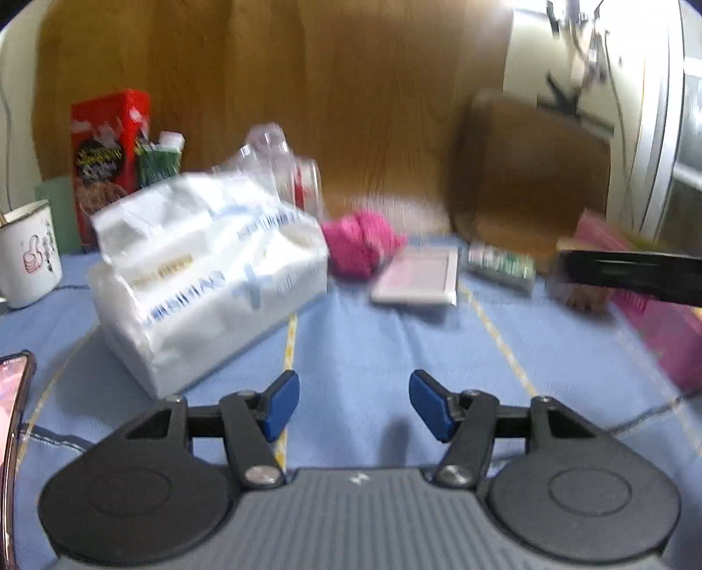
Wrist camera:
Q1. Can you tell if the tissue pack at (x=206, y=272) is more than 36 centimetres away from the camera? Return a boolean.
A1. False

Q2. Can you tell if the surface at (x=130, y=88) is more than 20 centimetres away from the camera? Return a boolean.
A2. True

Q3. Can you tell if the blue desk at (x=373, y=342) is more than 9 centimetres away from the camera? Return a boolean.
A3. True

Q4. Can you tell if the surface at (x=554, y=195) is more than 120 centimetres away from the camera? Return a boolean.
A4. False

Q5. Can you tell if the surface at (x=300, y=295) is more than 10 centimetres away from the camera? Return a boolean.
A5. True

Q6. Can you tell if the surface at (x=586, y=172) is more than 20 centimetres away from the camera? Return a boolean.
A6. True

